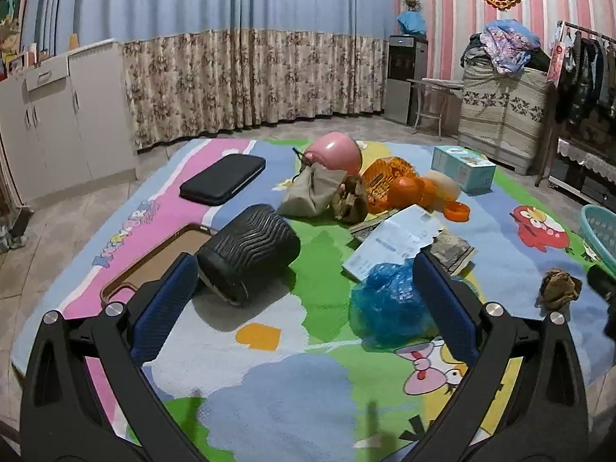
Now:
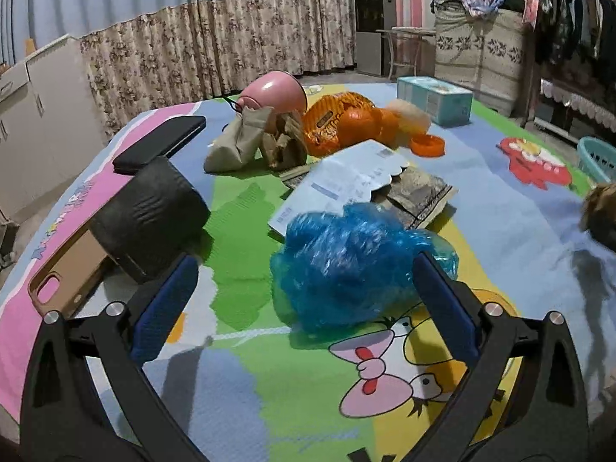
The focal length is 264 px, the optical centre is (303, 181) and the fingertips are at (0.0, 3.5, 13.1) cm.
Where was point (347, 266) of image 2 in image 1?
[413, 298]
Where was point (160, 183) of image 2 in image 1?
[271, 227]
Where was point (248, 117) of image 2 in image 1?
[321, 174]
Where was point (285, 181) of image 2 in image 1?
[353, 233]
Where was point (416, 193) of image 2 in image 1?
[449, 252]
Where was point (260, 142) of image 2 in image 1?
[332, 197]
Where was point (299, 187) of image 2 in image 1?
[366, 240]
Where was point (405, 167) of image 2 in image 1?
[440, 230]
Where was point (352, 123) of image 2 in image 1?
[401, 189]
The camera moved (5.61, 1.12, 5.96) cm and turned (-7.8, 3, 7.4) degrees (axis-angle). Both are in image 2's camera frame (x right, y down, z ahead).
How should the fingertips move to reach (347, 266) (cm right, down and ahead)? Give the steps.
In image 1: (413, 298)
Lens distortion: too large to triangulate
Depth ≈ 10.1 cm
Right of the camera ≈ 1.8 cm
Down from the camera ≈ 3.4 cm
From the fingertips = (right, down, depth) - fingertips = (1.8, 3.4, 10.1) - (0.0, 3.5, 13.1) = (1.8, -0.1, -3.0) cm
Is that point where the fingertips would close? maybe
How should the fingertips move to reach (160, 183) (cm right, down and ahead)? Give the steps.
In image 1: (271, 227)
Lens distortion: too large to triangulate
Depth ≈ 14.7 cm
Right of the camera ≈ -8.9 cm
Down from the camera ≈ 0.1 cm
From the fingertips = (right, down, depth) - fingertips = (-8.9, 0.1, 14.7) - (0.0, 3.5, 13.1) = (-8.9, -3.4, 1.6) cm
Is that point where the fingertips would close? no
